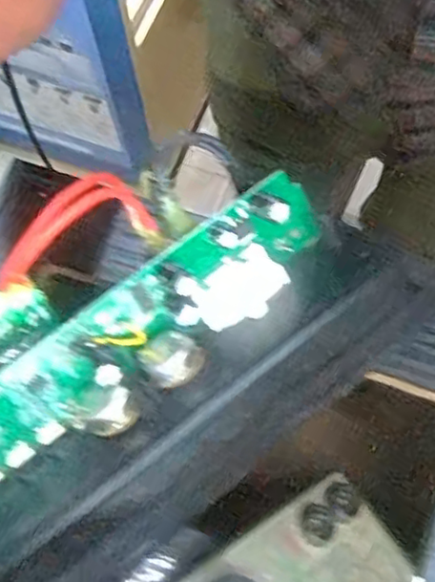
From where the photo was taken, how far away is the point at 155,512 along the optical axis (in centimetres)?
16.7

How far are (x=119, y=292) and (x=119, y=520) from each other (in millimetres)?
62

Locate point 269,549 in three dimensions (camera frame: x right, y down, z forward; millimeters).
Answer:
(14, 69, 173)

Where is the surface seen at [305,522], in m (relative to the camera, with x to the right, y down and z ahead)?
(0.025, 0.065, 0.183)

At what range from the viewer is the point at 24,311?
19.4 centimetres

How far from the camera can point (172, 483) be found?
0.170 meters

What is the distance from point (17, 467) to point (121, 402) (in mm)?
39

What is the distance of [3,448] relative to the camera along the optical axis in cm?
18.4

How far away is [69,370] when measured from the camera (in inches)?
7.31

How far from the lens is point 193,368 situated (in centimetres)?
18.1

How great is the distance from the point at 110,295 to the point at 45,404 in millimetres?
36

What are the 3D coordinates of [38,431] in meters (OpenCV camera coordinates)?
(-0.052, 0.041, 0.187)

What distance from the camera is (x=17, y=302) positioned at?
0.631 ft

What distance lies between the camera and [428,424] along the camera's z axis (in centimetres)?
24.1

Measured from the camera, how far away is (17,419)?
184 millimetres
